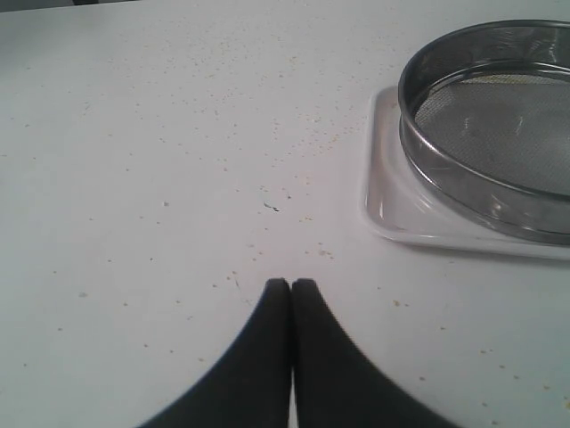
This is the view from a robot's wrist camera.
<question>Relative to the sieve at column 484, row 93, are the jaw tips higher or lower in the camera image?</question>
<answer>Lower</answer>
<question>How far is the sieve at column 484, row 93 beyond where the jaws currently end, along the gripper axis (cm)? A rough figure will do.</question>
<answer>30</answer>
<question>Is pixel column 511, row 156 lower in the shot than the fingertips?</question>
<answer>Nope</answer>
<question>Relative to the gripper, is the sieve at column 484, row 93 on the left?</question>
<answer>Nope</answer>
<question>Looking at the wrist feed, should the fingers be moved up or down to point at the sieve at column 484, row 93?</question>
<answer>up</answer>
